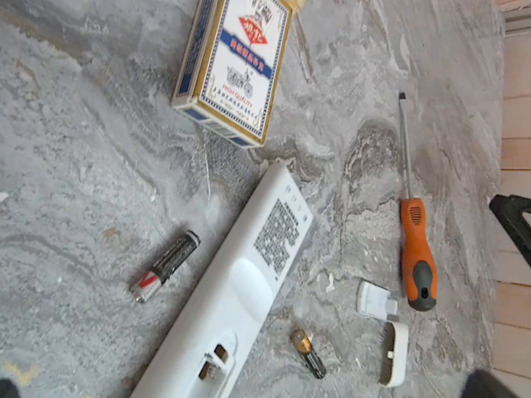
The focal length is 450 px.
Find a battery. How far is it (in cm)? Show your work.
Position in the image: (180, 250)
Opposite edges: (135, 298), (194, 234)
Size in pixels = sqrt((194 - 135)**2 + (298 - 234)**2) = 87 px
Actual size ~ 4.2 cm
Distance from the camera = focal length * actual size / size in pixels = 450 * 4.2 / 87 = 21.7 cm
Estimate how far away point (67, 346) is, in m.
0.193
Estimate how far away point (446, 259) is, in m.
0.545
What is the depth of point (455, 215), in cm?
57.4
